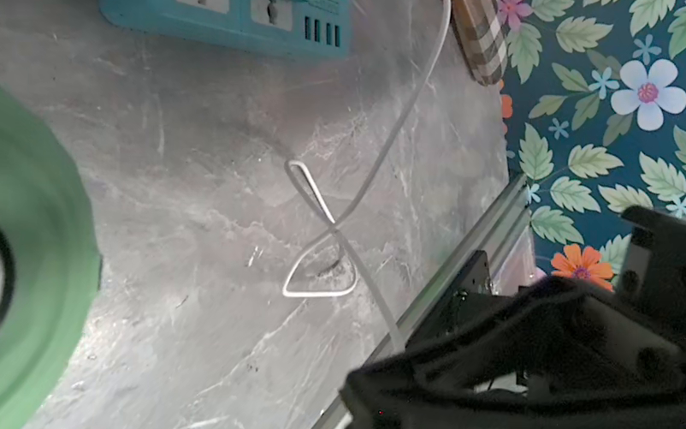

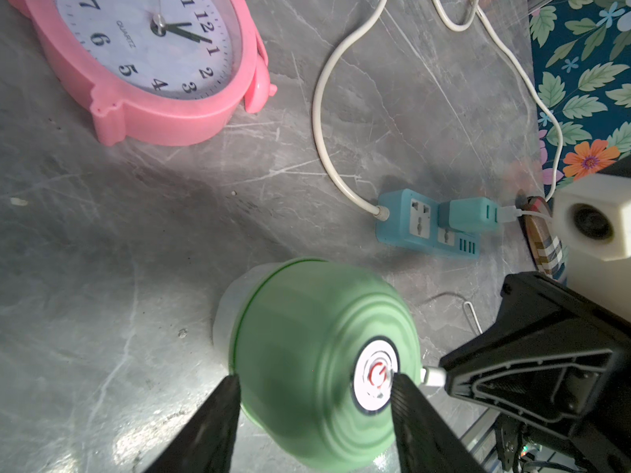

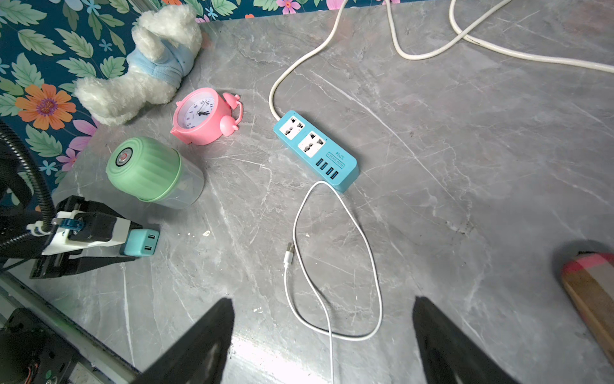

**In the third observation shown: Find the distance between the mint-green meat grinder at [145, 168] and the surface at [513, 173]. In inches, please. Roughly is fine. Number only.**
19

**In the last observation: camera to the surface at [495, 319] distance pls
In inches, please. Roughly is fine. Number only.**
9

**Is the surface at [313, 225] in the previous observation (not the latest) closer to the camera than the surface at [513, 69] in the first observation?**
yep

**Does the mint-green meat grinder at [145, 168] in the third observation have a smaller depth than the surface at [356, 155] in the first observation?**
yep

